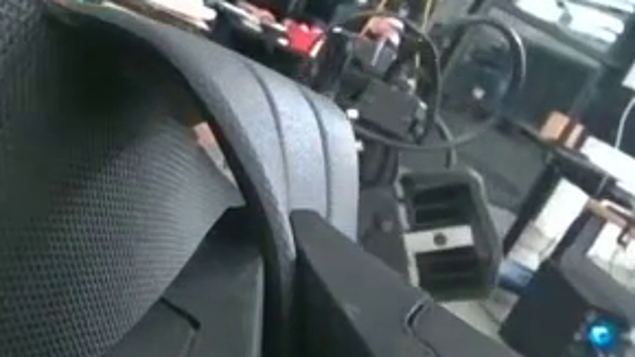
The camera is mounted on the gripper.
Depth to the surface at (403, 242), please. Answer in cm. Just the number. 35.9
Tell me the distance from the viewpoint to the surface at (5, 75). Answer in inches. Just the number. 3.8
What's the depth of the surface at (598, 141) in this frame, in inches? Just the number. 167.2
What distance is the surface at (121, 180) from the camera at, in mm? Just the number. 121
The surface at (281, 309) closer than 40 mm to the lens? no
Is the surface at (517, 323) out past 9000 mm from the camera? no
